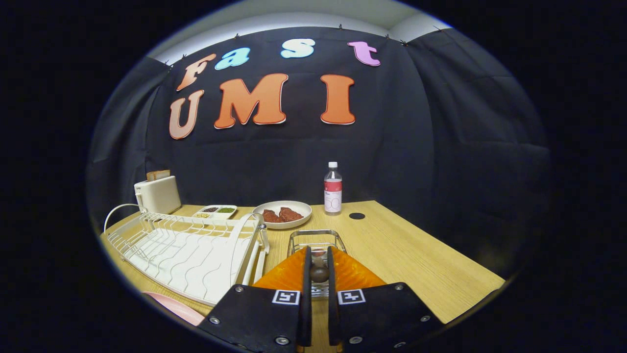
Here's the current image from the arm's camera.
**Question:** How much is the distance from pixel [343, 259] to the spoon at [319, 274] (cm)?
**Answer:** ~3 centimetres

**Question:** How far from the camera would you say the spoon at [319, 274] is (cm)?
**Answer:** ~10 centimetres

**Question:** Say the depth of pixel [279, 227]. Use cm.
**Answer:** ~39 centimetres

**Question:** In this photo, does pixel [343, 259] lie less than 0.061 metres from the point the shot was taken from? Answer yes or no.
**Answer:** no

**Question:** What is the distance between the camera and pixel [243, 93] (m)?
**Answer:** ~0.55 metres

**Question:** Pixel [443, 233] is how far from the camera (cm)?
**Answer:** ~54 centimetres

